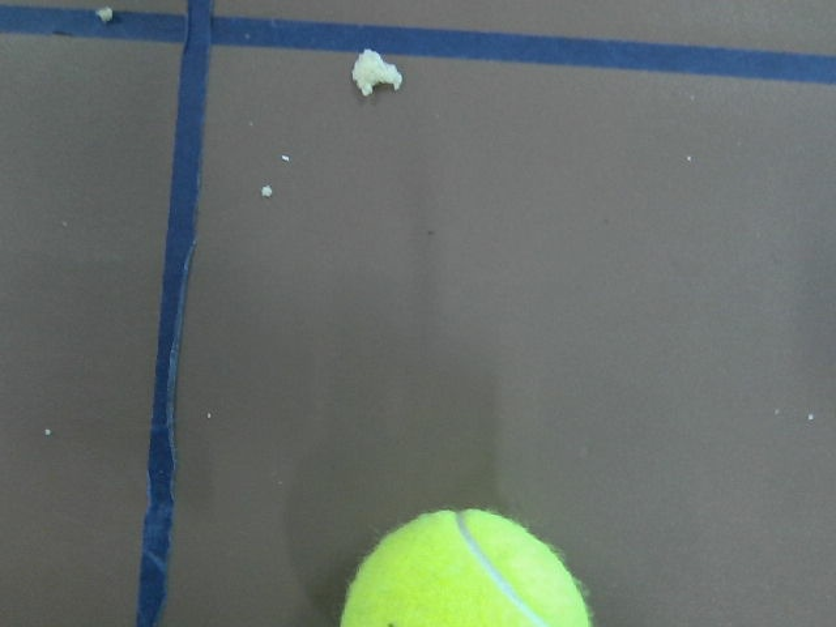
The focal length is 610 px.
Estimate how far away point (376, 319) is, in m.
0.207
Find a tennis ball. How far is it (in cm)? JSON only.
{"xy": [453, 568], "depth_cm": 15.2}
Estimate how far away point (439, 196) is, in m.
0.207
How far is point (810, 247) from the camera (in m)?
0.206
